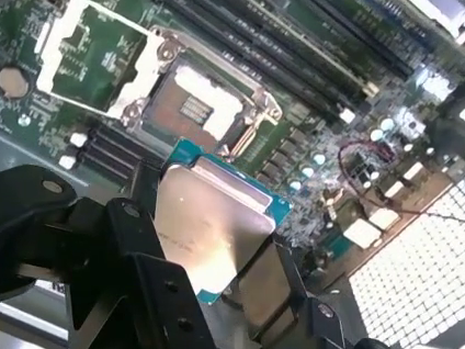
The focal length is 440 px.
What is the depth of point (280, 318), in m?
0.13
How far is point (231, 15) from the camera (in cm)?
26.4
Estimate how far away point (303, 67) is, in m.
0.28
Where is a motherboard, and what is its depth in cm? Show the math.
Location: (276, 68)
Edges: (4, 2), (422, 136)
Size in pixels = √((422 − 4)² + (136 − 2)²) = 439 px
Real size ≈ 29.1 cm
Distance from the camera = focal length × real size ÷ size in pixels = 440 × 29.1 ÷ 439 = 29.2 cm
